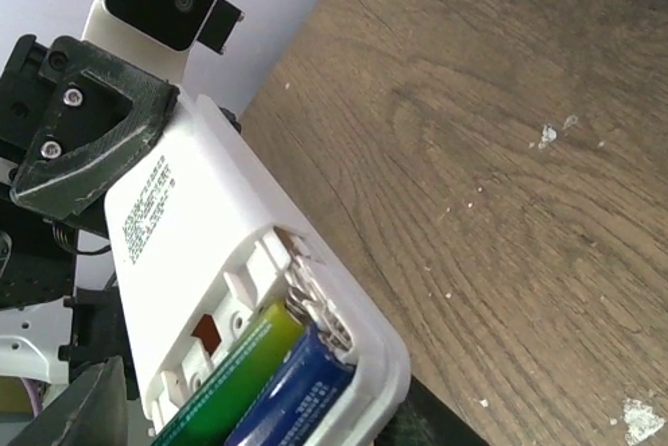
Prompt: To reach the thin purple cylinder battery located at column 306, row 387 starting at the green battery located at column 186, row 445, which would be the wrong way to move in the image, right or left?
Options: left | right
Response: left

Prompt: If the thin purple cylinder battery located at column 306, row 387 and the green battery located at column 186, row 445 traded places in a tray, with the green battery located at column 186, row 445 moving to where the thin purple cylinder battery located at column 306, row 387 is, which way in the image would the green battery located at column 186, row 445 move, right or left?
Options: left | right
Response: right

